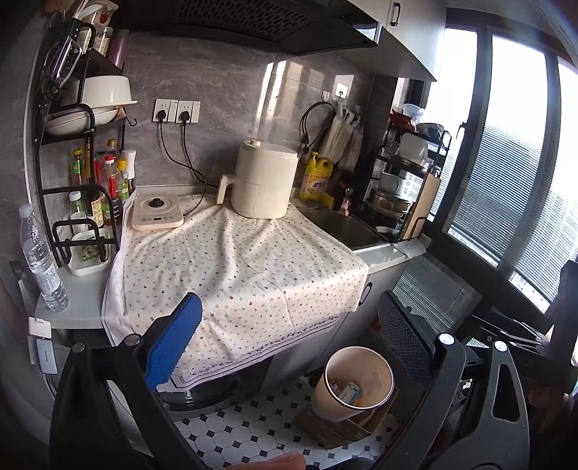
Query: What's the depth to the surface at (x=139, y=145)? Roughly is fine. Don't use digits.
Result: Sixty-five centimetres.
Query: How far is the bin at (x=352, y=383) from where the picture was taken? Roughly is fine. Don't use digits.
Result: Sixty-nine centimetres.
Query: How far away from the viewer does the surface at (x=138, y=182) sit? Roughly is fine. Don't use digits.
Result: Seventy-one centimetres.
